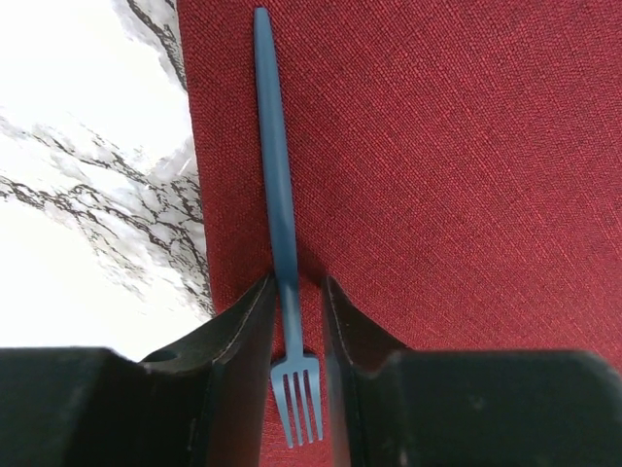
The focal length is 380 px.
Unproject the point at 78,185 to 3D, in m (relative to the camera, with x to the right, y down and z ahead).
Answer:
(-0.075, -0.017, 0.121)

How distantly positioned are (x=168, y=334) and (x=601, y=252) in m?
0.196

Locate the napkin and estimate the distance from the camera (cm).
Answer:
(437,165), 13.7 cm

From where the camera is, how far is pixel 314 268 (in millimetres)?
150

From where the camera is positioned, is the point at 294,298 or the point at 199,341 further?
the point at 294,298

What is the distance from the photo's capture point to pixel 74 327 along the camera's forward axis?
0.148 m

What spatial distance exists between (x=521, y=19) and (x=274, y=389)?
0.168 m

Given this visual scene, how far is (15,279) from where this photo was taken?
13.4 cm

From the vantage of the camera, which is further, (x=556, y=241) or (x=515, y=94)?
(x=556, y=241)

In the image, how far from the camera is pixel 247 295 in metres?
0.122

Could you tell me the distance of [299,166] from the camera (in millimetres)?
128

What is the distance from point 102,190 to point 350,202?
8.3 centimetres

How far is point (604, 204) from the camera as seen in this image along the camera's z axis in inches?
6.27

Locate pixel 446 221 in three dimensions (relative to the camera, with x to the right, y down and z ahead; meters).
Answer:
(0.052, -0.007, 0.150)

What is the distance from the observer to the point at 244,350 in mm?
88

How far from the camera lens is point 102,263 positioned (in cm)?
13.6

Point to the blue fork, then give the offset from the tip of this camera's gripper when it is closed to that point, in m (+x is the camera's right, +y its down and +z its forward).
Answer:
[277, 175], offset (-0.005, -0.039, -0.026)

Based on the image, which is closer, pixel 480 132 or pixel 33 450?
pixel 33 450

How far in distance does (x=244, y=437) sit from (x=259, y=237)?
0.068 m
